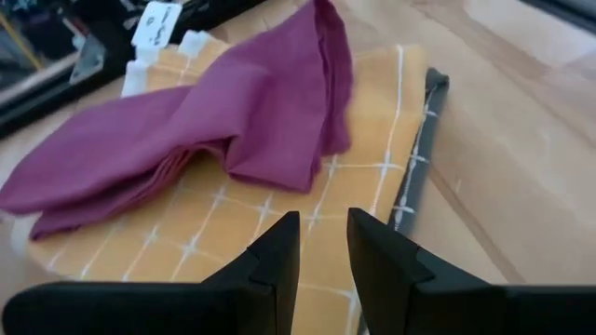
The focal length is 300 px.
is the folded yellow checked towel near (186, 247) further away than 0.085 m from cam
yes
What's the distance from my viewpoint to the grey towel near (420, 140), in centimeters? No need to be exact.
Somewhere near 18 cm.
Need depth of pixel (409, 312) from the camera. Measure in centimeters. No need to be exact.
Its depth is about 6 cm.
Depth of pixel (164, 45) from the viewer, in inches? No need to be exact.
Depth: 10 in.
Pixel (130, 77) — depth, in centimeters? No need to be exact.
Estimated at 25 cm.
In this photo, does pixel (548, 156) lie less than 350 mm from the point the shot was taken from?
yes
